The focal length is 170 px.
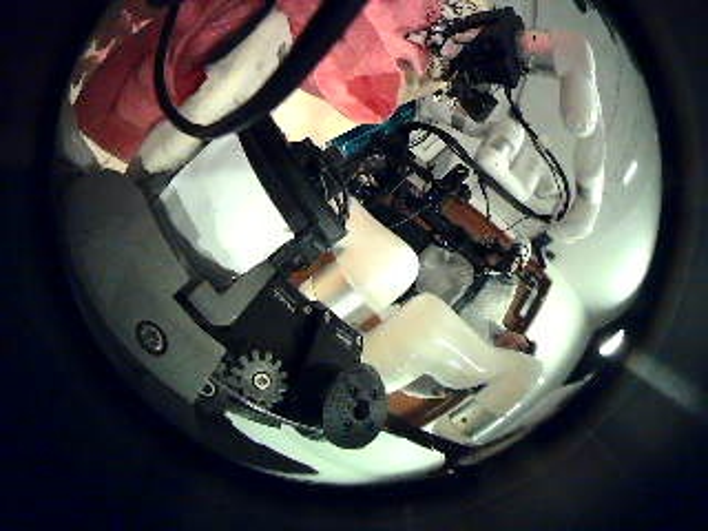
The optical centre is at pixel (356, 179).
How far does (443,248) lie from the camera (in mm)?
654

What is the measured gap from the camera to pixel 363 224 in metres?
0.224

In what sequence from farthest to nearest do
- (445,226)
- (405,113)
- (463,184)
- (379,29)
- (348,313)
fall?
(445,226) → (405,113) → (463,184) → (379,29) → (348,313)

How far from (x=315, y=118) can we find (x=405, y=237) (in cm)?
67.4

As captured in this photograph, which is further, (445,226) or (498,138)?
(445,226)

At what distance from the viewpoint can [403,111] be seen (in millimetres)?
483

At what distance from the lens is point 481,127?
0.367m

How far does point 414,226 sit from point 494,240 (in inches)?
14.99

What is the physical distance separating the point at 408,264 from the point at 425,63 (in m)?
0.421

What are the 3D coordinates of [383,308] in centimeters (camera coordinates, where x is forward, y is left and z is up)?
(17.4, -3.4, -16.1)

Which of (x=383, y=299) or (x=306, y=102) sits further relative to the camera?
(x=306, y=102)

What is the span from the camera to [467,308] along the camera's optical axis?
0.469 metres

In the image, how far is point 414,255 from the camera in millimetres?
202

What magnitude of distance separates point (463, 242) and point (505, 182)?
0.413 m

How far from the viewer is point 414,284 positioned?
0.600 metres

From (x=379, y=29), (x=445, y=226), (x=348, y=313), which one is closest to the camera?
(x=348, y=313)

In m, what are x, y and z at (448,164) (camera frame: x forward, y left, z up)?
(1.508, -0.892, 0.141)

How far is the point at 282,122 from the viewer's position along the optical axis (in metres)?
0.250

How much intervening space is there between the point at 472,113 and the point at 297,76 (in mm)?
399

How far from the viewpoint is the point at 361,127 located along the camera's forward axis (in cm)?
43.1

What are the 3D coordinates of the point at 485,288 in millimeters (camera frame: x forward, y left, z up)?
(492, -530, -450)

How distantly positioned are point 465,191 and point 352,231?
0.243 metres

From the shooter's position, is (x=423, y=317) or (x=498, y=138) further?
(x=498, y=138)
